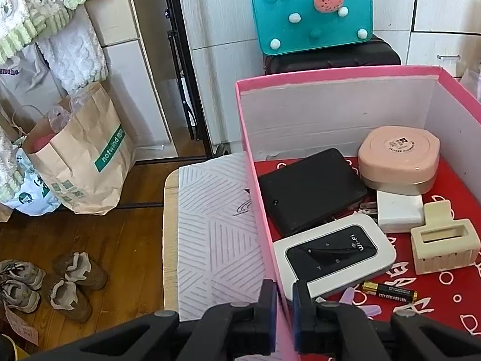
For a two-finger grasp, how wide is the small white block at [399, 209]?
Maybe 40 millimeters.
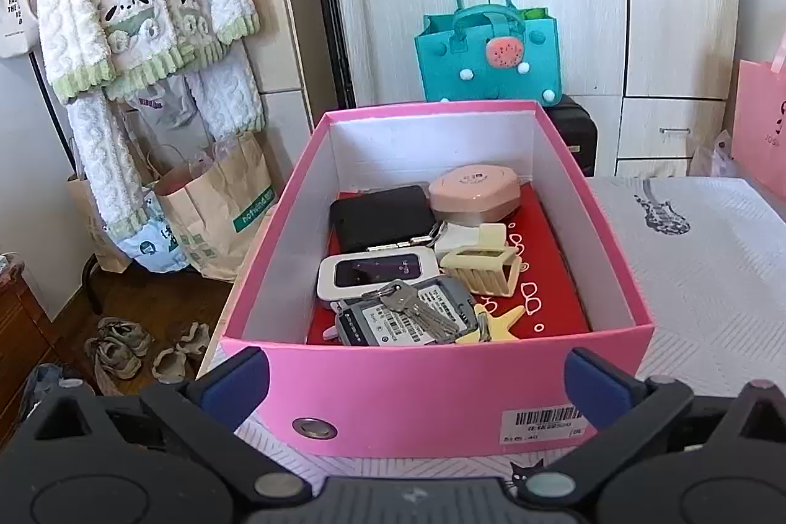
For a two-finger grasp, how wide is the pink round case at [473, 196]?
Maybe 80 millimeters.
